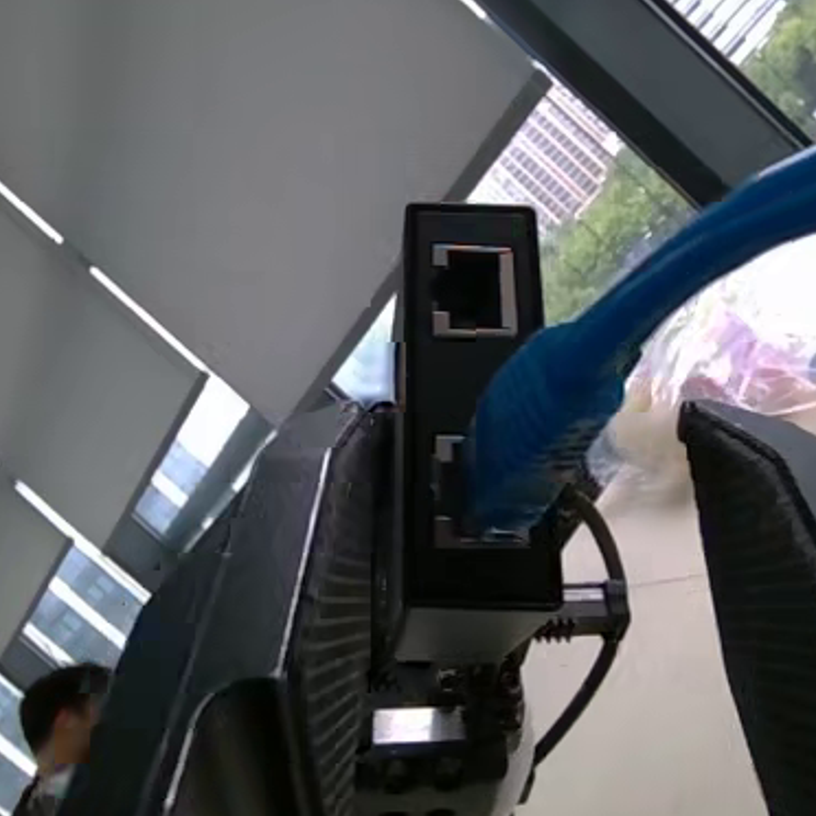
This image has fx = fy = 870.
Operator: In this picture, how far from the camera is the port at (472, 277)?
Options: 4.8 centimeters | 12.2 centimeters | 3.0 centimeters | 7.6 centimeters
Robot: 12.2 centimeters
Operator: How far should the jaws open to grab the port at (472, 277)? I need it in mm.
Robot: 11 millimeters.
